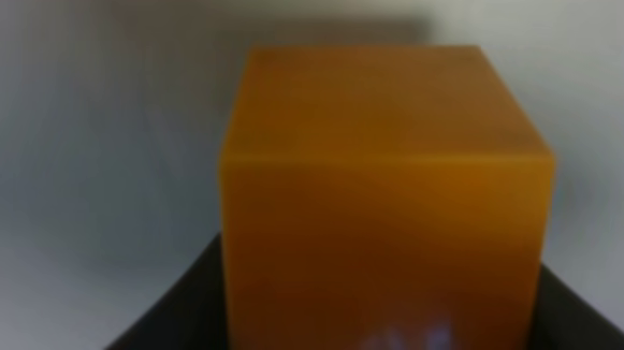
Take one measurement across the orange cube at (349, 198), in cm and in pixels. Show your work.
Physical size ~ 4.0 cm
Edges: (221, 198), (549, 198)
Apparent size = 549 - 221 = 328 px
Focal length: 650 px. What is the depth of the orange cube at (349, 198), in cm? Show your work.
Depth = focal length * physical size / apparent size = 650 * 4.0 / 328 = 7.9 cm
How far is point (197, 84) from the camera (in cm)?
13.5
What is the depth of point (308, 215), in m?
0.081
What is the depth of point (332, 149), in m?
0.079
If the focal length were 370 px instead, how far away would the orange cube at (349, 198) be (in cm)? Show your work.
Depth = focal length * physical size / apparent size = 370 * 4.0 / 328 = 4.5 cm
